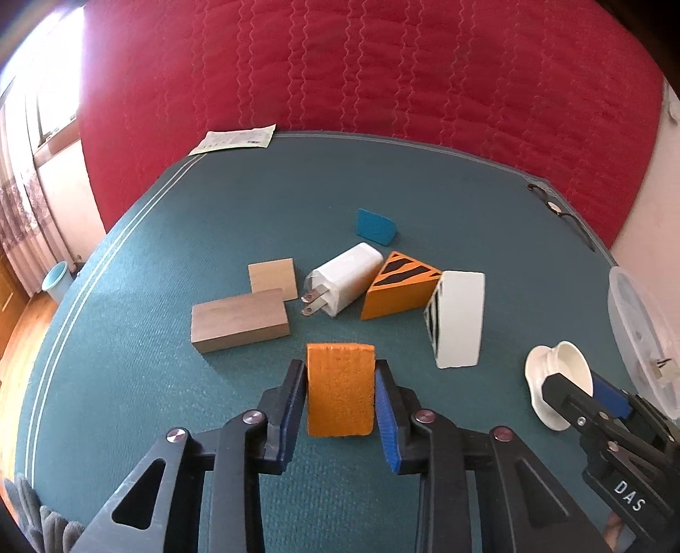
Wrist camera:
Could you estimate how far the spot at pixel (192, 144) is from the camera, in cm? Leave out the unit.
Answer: 40.8
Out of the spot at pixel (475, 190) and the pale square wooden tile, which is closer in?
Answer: pale square wooden tile
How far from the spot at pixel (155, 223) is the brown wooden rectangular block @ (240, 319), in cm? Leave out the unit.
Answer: 18.6
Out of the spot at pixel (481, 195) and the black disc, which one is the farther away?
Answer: can't see any black disc
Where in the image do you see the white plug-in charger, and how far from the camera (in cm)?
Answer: (344, 281), 14.5 centimeters
